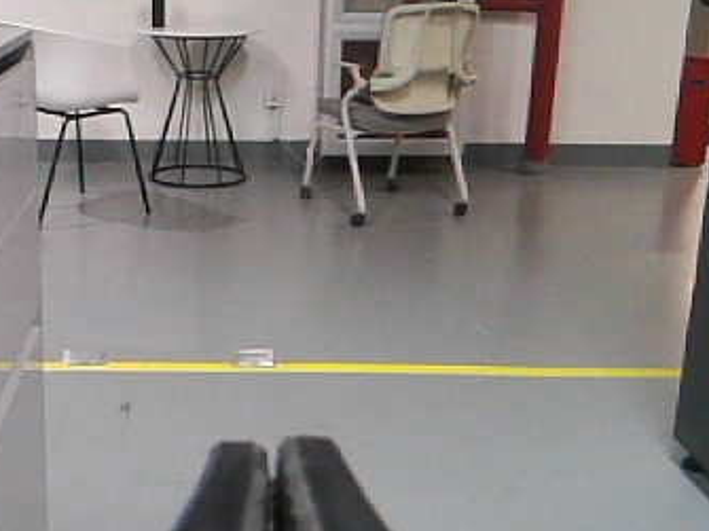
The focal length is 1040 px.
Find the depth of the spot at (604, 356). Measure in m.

3.036

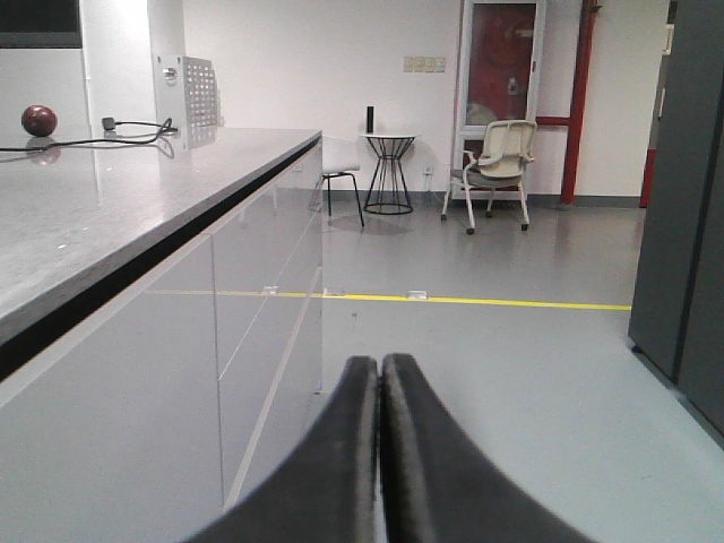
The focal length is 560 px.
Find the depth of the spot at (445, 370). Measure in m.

2.260

